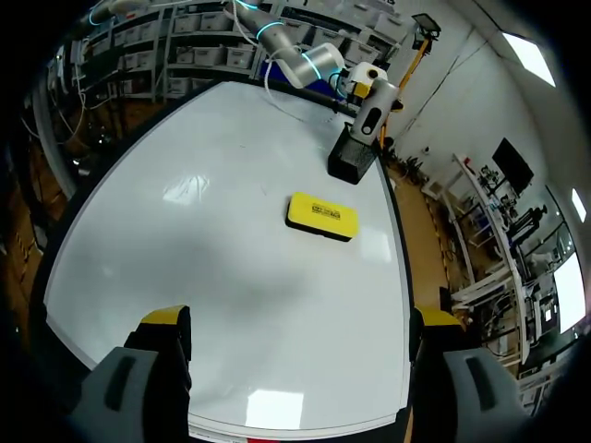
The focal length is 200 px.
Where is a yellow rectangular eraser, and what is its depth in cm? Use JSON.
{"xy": [310, 214], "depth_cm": 28.1}
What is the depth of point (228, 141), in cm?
35.3
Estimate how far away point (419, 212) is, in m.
1.946
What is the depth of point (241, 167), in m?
0.324
